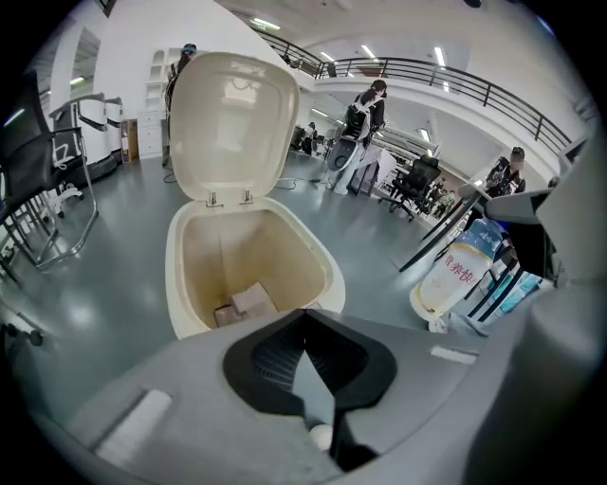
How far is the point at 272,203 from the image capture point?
289 millimetres

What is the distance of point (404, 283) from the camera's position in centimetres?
81.7

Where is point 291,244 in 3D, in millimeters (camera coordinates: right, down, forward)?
(-20, 10, 277)

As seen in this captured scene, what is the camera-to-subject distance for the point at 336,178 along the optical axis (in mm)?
1833

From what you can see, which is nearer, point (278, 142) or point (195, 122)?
point (195, 122)

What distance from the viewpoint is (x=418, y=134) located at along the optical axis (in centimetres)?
347.1

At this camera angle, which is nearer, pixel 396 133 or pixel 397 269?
pixel 397 269

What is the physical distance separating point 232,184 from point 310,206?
1081 mm

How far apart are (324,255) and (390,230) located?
151.3 cm

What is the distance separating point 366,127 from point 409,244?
137.4 centimetres

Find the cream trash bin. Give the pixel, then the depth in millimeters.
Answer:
(324, 268), 215 millimeters

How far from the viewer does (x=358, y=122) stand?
1.289m

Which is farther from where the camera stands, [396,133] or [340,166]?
[396,133]

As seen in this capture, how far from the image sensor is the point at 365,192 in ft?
7.501

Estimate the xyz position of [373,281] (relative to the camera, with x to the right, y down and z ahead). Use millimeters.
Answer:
(411, 245, 760)

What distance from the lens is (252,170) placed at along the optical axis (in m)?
0.249

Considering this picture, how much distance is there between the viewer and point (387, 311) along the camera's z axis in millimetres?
624

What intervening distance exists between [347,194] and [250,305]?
1.918 m
